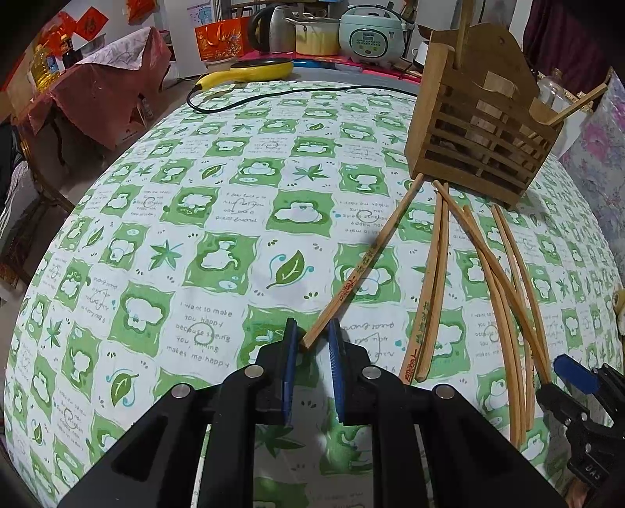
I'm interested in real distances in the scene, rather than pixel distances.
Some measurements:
> Find the distance between the spot at (311, 262) and the spot at (254, 399).
about 9.7 cm
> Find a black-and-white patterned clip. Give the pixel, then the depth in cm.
I can't find the black-and-white patterned clip in this picture.
> Is the green-and-white patterned tablecloth at pixel (234, 218) nearer than 40 cm to the camera or not? Write 1 for yes and 0 for no.
1
